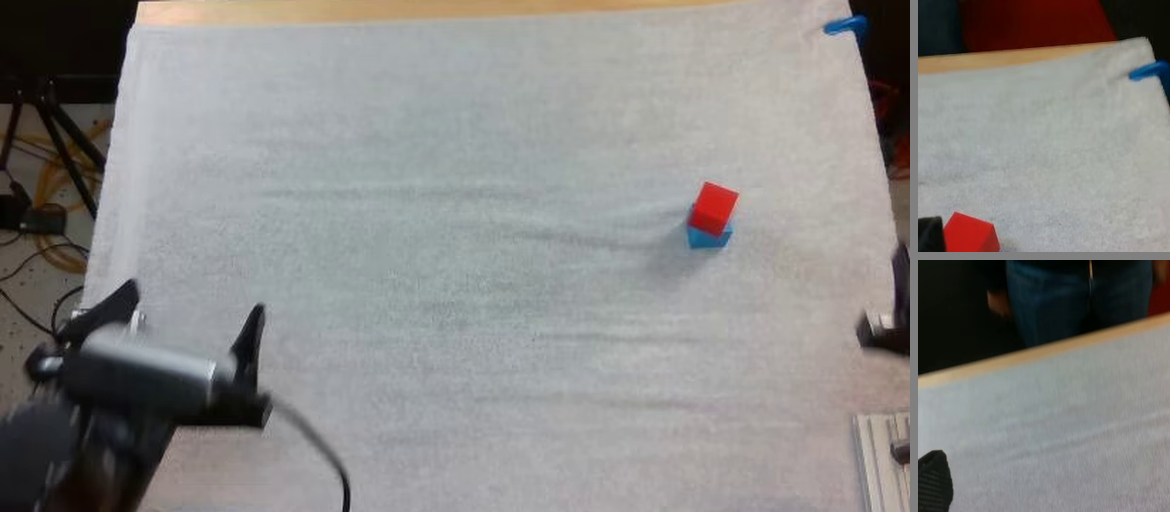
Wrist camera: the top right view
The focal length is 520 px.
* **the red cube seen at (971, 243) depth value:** 17 inches.
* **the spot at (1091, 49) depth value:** 29 inches.
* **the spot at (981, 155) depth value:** 24 inches.
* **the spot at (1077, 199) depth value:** 22 inches.
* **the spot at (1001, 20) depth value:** 41 inches.
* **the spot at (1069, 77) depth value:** 27 inches.
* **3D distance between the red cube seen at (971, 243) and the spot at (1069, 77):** 13 inches.
